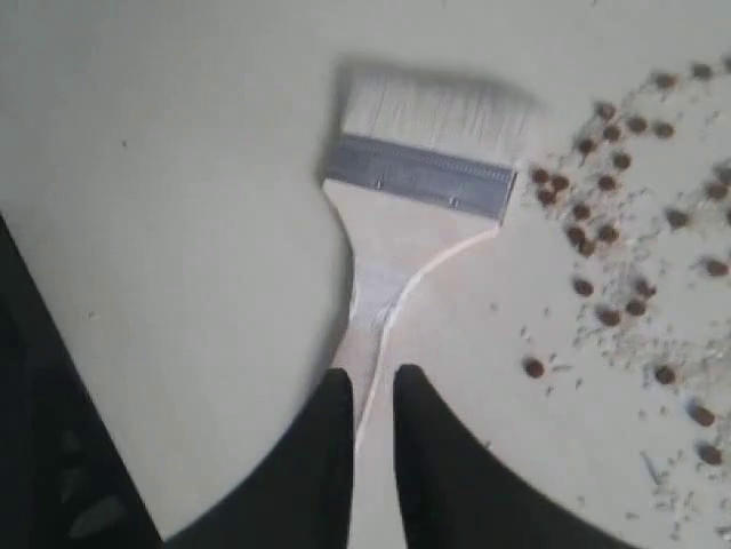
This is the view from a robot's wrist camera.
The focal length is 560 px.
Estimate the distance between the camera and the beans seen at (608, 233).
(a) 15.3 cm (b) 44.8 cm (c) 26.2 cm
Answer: c
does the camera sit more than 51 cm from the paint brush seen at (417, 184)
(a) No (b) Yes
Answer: a
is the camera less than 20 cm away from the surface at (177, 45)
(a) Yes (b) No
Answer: b
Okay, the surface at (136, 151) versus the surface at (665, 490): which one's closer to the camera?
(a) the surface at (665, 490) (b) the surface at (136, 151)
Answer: a
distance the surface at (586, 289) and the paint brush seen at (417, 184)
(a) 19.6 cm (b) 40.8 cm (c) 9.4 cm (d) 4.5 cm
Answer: c
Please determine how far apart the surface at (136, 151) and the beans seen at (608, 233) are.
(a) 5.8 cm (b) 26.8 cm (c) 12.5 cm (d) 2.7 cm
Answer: b
